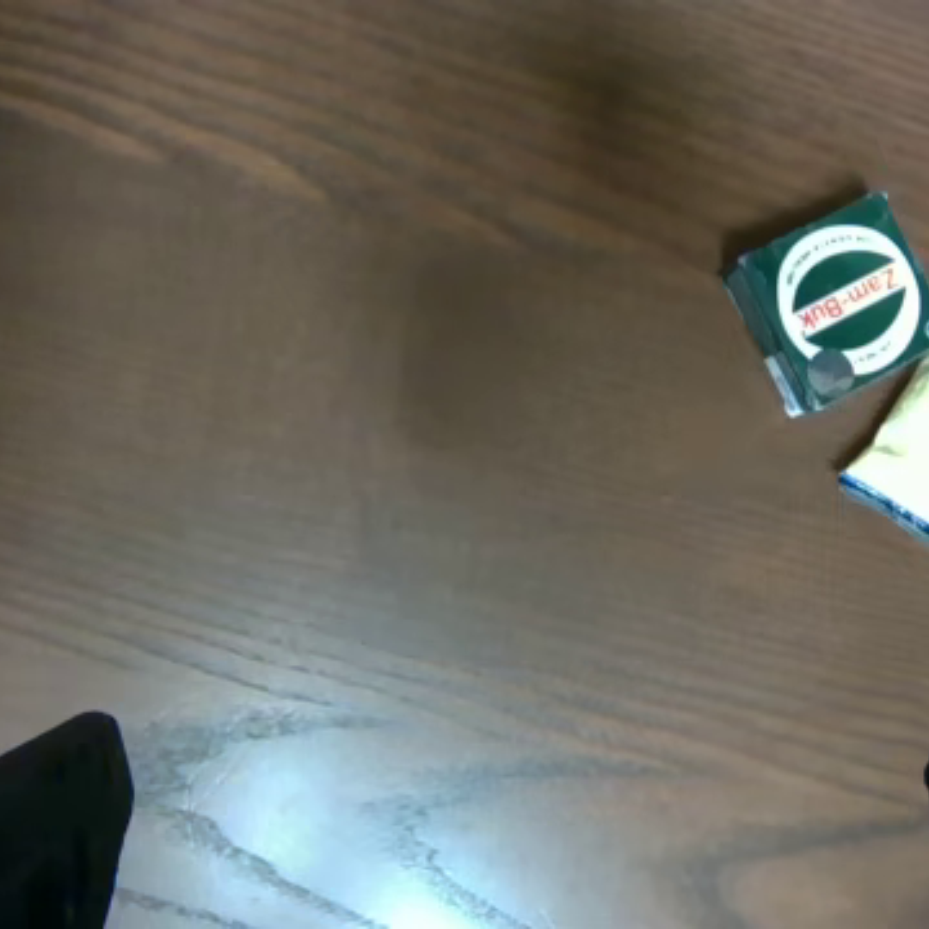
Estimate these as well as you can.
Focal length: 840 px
How far forward along the gripper's pointing direction does the teal packet located at (829, 287) sit relative to the gripper's fingertips (mm)? Tell me briefly. Close to 231 millimetres.
Would a move to the left bring the gripper in line with the teal packet located at (829, 287)? Yes or no? no
